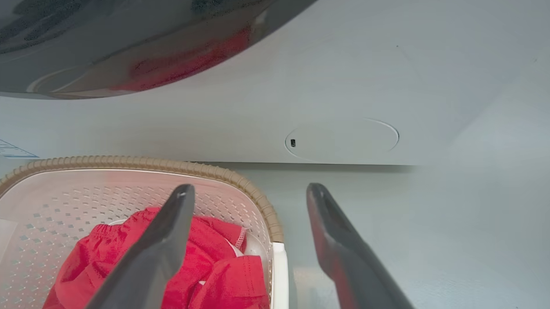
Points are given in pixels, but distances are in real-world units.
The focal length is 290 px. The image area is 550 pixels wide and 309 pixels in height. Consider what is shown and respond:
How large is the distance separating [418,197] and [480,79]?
0.17 metres

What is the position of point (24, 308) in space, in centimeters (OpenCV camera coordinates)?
(-23.1, 14.1, 23.1)

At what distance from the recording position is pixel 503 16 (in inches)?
7.05

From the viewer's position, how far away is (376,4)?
180mm

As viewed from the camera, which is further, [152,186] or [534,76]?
[152,186]

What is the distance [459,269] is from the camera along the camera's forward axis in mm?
306

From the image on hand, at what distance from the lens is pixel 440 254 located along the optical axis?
0.32 metres

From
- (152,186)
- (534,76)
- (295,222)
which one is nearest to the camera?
(534,76)

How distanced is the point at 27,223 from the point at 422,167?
0.44 m

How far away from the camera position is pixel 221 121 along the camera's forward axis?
0.30 meters

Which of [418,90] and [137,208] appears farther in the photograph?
[137,208]

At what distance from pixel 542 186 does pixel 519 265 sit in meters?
0.10

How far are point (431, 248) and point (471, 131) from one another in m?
0.13

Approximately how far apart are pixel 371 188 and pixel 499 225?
14.3cm

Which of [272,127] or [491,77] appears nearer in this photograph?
[491,77]

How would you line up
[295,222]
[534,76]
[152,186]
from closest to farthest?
[534,76] → [152,186] → [295,222]

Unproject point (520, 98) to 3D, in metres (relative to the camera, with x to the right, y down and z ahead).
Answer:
(0.198, -0.045, 0.240)

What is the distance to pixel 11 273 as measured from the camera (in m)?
0.23

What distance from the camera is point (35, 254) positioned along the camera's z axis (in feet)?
0.82

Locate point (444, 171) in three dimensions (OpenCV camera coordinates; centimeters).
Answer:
(20.9, 2.1, 36.2)

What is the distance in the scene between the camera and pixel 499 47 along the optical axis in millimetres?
199

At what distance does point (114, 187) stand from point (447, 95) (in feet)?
1.05

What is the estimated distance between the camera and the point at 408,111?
0.872 feet
